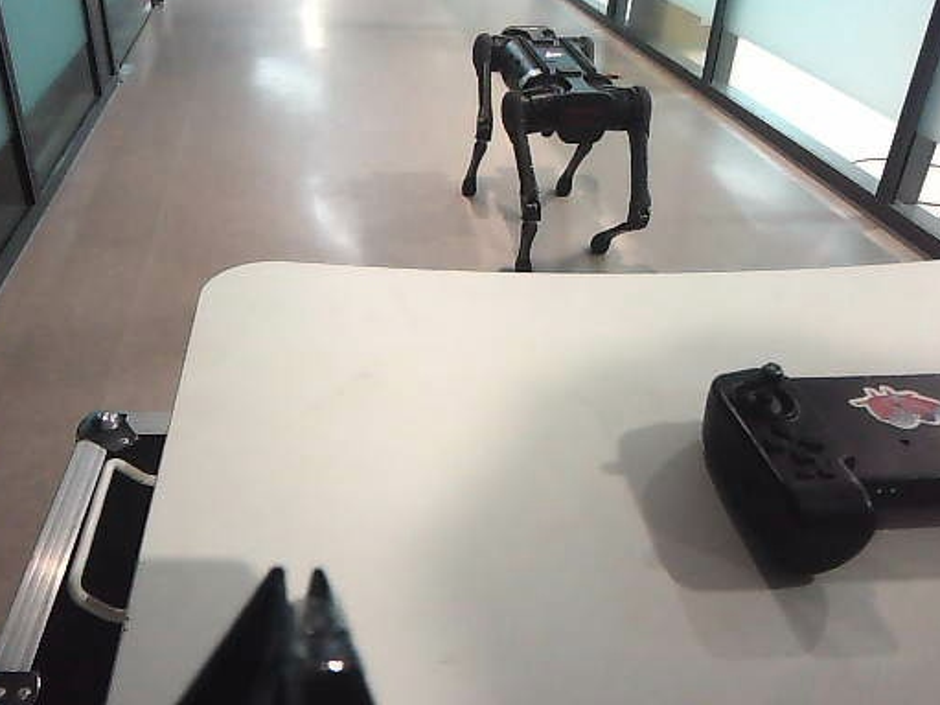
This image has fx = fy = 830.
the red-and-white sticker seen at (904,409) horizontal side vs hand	right
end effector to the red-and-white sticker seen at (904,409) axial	27.7 centimetres
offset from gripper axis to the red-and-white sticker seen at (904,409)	27.7 centimetres to the right, 19.3 centimetres down
